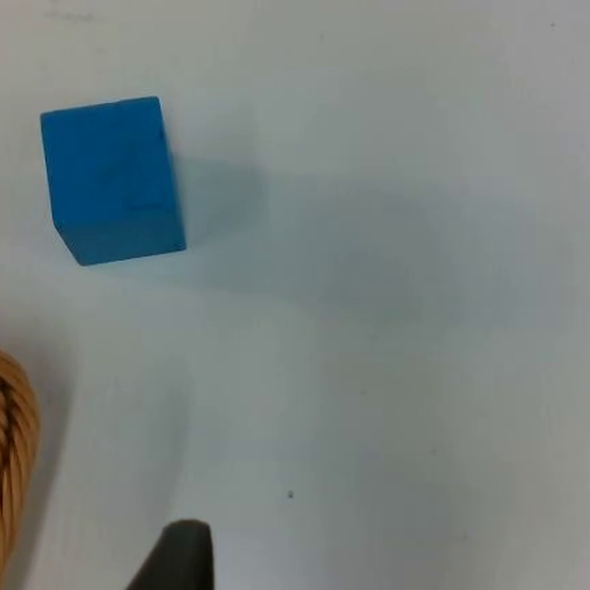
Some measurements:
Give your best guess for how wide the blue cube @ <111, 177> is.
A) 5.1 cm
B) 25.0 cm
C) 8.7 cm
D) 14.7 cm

A

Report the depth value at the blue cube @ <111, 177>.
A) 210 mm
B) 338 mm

B

